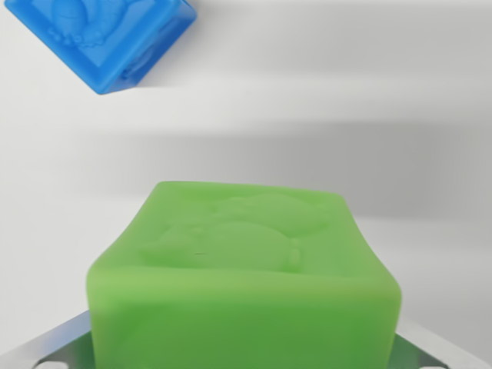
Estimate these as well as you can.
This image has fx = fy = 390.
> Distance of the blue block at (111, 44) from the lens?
0.168m
